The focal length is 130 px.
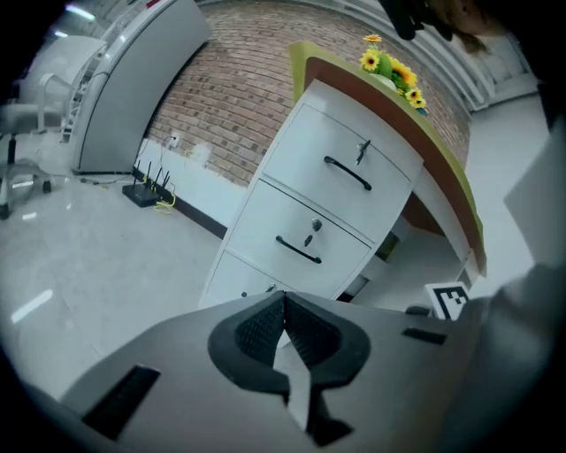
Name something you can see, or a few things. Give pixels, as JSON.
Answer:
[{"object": "router", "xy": [146, 191]}]

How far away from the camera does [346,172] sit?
9.53 inches

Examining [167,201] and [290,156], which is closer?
[290,156]

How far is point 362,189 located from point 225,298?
438 millimetres

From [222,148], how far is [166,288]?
32.18 inches

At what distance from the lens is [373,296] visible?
0.667 meters

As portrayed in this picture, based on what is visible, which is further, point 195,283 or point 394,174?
point 195,283

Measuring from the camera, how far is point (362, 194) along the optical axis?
0.819 feet

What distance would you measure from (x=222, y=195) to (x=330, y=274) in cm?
75.8

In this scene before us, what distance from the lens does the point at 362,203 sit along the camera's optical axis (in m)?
0.254

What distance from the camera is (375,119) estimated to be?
0.212m

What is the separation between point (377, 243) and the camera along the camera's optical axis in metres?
0.271

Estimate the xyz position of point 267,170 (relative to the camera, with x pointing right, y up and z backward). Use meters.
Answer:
(-0.028, 0.111, -0.254)

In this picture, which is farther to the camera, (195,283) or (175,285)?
(195,283)

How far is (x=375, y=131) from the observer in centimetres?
21.9

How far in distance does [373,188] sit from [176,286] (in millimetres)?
652

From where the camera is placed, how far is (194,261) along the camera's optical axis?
53.0 centimetres

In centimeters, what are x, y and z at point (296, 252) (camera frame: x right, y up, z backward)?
(3.3, -5.9, -29.1)
